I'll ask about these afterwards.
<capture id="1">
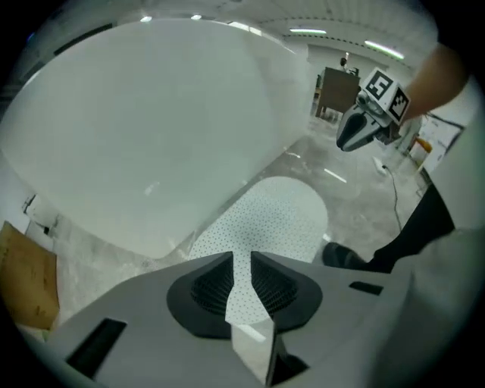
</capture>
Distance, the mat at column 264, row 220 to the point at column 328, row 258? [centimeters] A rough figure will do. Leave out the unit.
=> 28
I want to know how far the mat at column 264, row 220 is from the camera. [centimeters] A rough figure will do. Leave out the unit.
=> 45
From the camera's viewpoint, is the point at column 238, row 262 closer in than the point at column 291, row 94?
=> Yes.
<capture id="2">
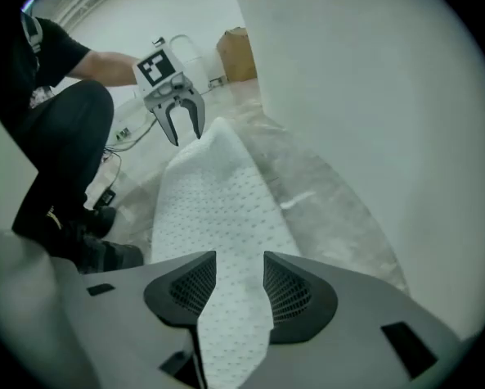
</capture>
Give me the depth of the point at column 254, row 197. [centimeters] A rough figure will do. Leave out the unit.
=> 22
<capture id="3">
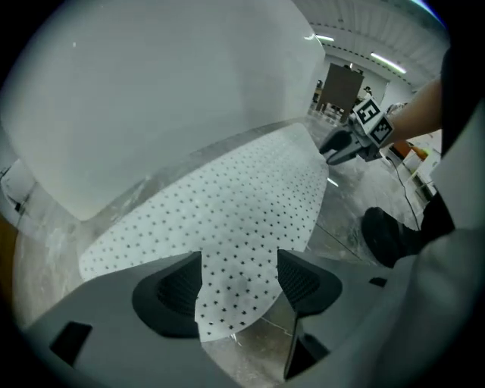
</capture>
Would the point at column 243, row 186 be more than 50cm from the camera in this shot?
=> No.
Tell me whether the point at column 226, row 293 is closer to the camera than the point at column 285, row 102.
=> Yes.
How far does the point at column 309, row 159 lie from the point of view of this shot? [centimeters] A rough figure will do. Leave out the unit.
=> 30
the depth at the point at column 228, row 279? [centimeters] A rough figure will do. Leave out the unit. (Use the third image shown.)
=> 12
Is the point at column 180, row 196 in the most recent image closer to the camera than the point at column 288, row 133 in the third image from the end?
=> Yes.
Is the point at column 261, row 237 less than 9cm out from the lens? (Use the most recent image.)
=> No.
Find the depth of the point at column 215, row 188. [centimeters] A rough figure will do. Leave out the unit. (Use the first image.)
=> 41
